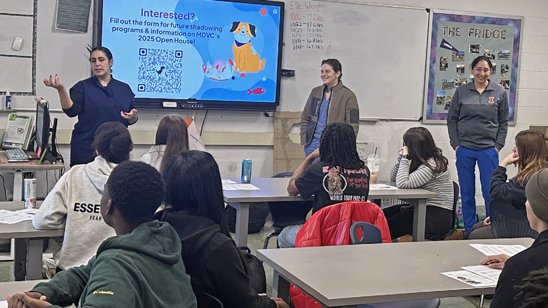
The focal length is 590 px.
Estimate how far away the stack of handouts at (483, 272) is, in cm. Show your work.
Endpoints: (441, 273), (526, 247)
Actual span ≈ 32.6 cm
Span in pixels = √((526 − 441)² + (273 − 247)²) = 89 px
Distance from the camera = focal length × actual span / span in pixels = 590 × 32.6 / 89 = 216.1 cm
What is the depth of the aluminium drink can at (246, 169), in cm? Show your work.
Endpoints: (246, 159), (245, 183)
Actual span ≈ 17.1 cm
Span in pixels = √((246 − 245)² + (183 − 159)²) = 24 px
Distance from the camera = focal length × actual span / span in pixels = 590 × 17.1 / 24 = 420.4 cm
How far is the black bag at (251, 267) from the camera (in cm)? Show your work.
Endpoints: (247, 246), (263, 293)
Actual span ≈ 21.6 cm
Span in pixels = √((263 − 247)² + (293 − 246)²) = 50 px
Distance from the camera = focal length × actual span / span in pixels = 590 × 21.6 / 50 = 254.9 cm
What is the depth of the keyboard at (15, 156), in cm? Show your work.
Endpoints: (6, 156), (28, 155)
Actual span ≈ 16.9 cm
Span in pixels = √((28 − 6)² + (156 − 155)²) = 22 px
Distance from the camera = focal length × actual span / span in pixels = 590 × 16.9 / 22 = 453.2 cm
